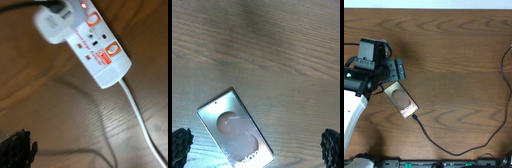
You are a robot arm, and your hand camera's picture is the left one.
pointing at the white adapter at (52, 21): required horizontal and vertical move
64 millimeters to the left, then 63 millimeters up
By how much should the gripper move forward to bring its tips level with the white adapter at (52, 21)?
about 147 millimeters
